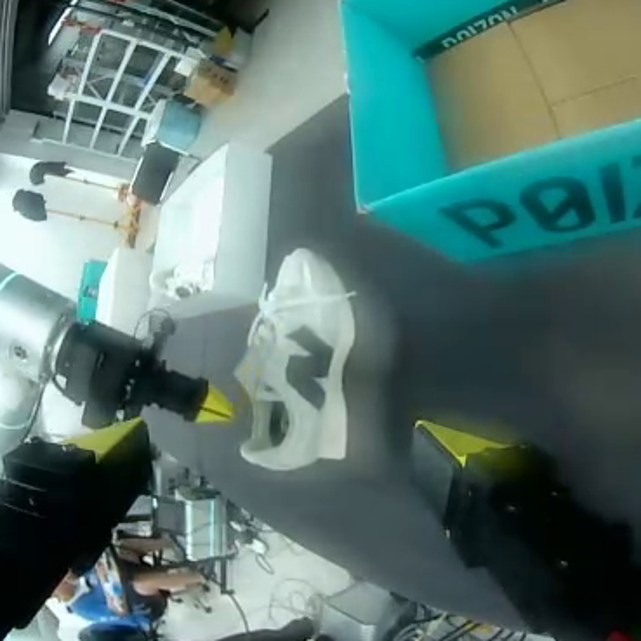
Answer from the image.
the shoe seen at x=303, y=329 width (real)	0.122m
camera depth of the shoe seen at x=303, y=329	0.445m
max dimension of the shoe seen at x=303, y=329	0.276m
